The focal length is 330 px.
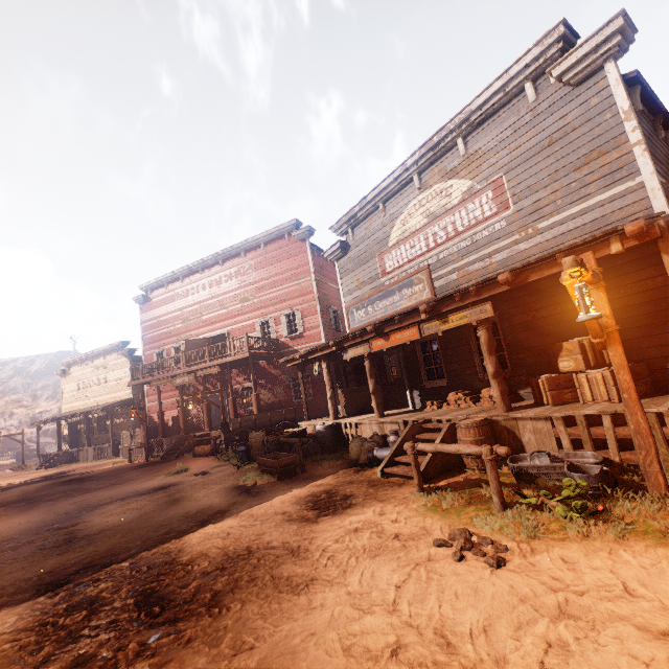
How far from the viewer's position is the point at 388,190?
11.7 meters

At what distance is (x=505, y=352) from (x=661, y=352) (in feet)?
9.65

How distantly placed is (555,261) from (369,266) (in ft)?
25.1

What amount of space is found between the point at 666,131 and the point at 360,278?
940cm

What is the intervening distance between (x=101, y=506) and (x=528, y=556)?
10684mm

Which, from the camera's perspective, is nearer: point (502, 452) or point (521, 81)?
point (502, 452)

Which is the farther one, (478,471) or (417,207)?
(417,207)

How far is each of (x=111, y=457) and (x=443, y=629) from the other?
27.9 m

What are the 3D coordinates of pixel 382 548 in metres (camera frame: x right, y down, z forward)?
(0.61, 2.76, 4.32)

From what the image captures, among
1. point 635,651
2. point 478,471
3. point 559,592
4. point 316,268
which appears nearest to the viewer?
point 635,651

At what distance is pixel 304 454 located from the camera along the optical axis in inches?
432

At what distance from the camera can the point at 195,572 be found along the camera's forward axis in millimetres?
4531

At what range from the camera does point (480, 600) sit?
3.04 metres

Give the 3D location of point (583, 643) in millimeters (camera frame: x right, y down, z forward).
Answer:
(1795, 2224, 2408)

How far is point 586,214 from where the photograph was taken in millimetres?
7180

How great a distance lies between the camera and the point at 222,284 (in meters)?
23.5

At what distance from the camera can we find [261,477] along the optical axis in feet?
30.7

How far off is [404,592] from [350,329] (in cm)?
795

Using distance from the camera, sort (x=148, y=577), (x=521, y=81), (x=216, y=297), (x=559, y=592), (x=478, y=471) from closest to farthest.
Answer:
(x=559, y=592) < (x=148, y=577) < (x=478, y=471) < (x=521, y=81) < (x=216, y=297)

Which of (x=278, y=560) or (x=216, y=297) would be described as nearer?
(x=278, y=560)

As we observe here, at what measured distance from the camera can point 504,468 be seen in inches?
254

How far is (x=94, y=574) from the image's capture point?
5.01m

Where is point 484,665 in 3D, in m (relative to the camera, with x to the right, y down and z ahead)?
(1.06, 2.34, 2.37)
